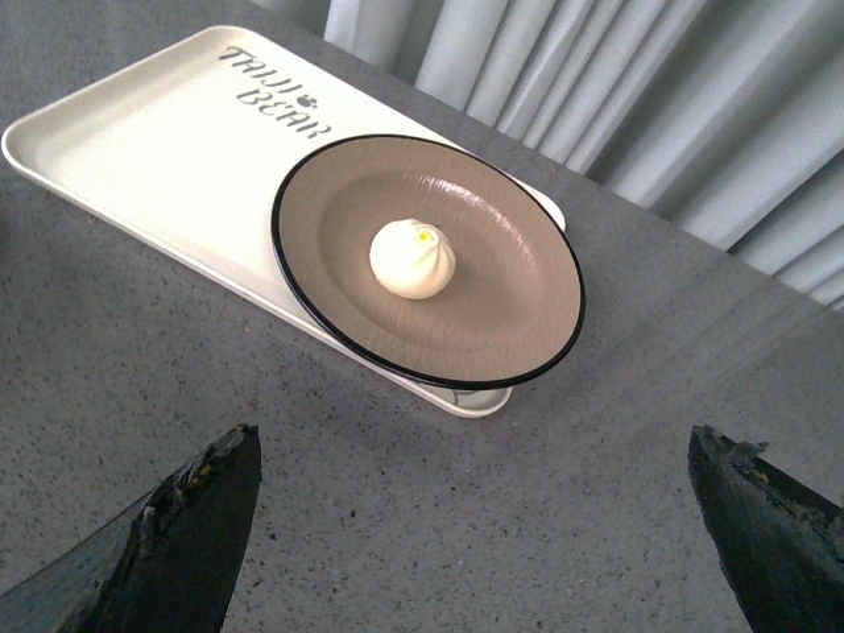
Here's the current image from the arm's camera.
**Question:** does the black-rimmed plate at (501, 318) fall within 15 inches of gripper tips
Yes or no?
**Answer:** yes

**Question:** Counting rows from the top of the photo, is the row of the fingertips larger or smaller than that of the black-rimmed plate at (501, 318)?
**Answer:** larger

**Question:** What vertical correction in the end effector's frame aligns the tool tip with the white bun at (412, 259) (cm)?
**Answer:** down 6.2 centimeters

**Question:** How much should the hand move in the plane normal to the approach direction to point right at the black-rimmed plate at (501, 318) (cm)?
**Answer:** right 4.6 centimeters; down 11.0 centimeters

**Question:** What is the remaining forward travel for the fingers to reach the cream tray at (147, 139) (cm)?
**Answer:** 33.8 centimeters

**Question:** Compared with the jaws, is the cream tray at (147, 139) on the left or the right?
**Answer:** left

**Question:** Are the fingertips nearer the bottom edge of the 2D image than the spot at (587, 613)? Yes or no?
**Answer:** no

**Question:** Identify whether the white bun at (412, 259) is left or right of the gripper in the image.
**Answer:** left

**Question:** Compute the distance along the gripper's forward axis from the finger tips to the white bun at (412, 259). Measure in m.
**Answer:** 0.233 meters

